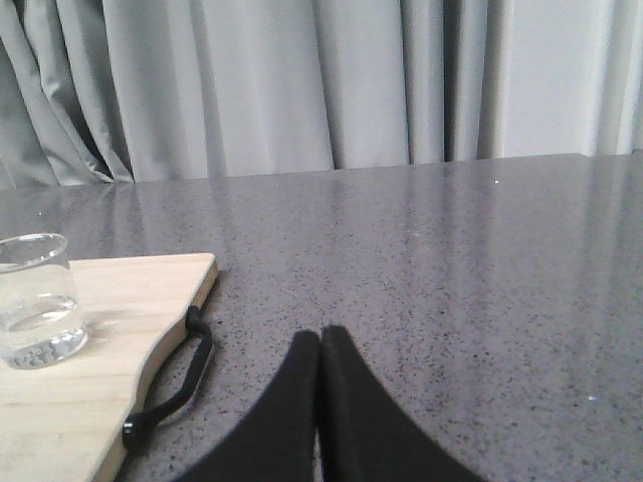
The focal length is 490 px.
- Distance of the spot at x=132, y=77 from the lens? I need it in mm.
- 667 mm
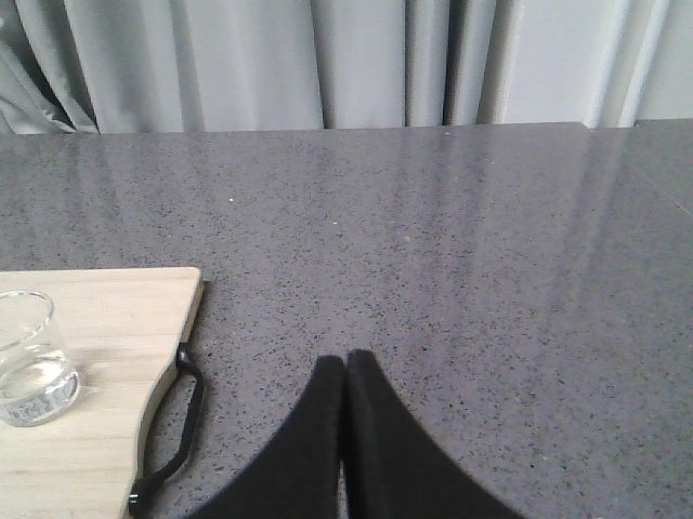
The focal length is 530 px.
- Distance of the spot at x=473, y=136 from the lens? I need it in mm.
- 686 mm
